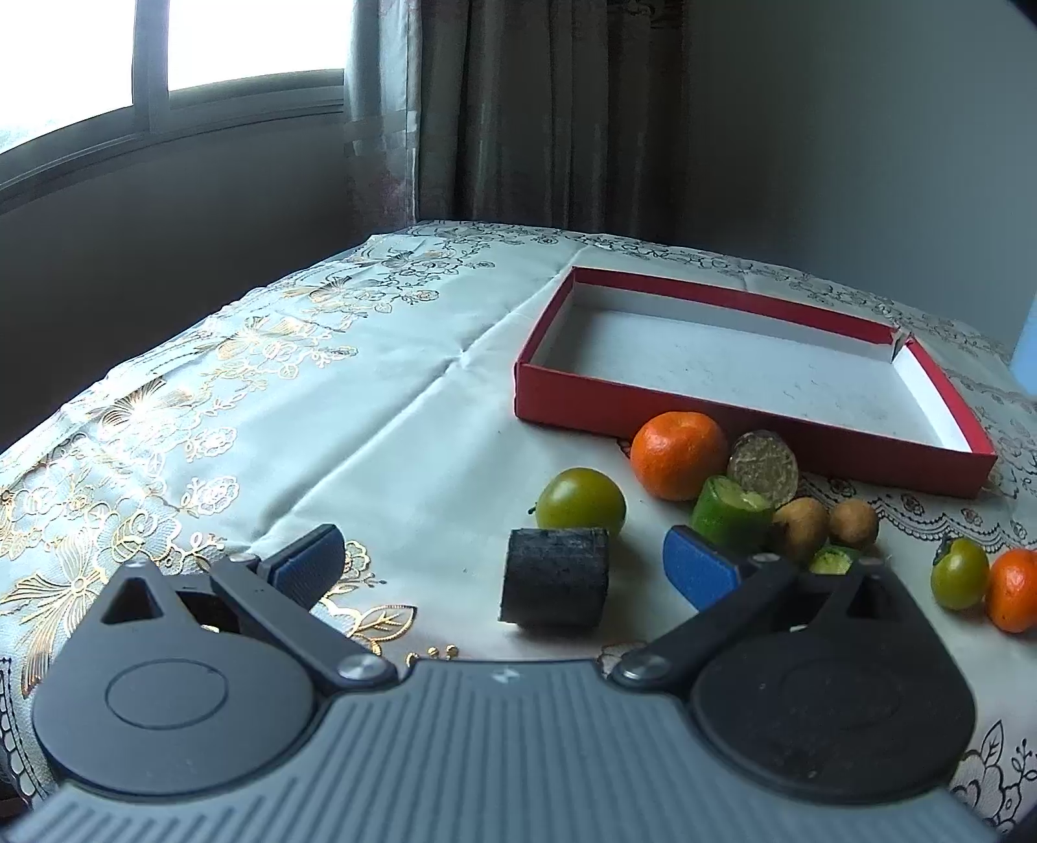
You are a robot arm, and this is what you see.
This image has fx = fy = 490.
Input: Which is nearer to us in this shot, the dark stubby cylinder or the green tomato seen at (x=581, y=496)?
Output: The dark stubby cylinder
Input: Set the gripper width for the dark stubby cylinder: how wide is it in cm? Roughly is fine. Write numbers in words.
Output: Three centimetres
